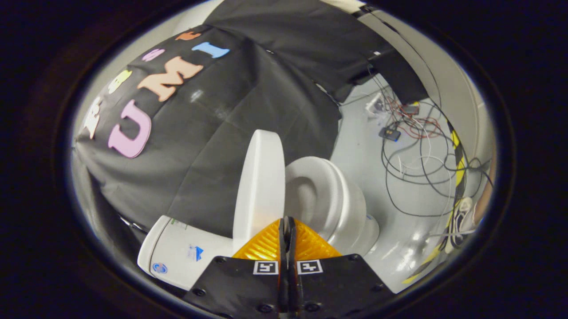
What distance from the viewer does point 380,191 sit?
1.513 ft

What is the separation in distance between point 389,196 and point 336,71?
950 millimetres

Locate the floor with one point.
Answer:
(399, 248)

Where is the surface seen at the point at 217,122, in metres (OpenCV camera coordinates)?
(-0.330, -0.233, 0.604)

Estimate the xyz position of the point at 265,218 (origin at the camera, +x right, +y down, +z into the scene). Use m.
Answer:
(-0.021, 0.059, 0.131)

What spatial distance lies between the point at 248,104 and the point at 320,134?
483mm

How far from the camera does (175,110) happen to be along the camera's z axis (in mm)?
486

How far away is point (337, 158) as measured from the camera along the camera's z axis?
31.71 inches

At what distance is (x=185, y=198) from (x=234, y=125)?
1.502 ft

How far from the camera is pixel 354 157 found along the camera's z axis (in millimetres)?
689

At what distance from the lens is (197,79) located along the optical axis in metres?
0.52

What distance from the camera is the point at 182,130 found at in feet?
1.70

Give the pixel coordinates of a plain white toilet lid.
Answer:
[259,186]

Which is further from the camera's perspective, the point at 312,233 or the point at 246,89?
the point at 246,89

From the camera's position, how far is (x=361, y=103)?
84.3cm

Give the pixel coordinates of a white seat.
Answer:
(325, 194)

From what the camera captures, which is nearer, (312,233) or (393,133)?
(312,233)

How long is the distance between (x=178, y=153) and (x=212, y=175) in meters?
0.21

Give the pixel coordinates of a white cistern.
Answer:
(177, 254)

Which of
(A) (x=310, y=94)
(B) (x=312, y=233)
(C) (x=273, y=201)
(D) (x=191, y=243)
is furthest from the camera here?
(A) (x=310, y=94)

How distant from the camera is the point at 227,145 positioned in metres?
0.63
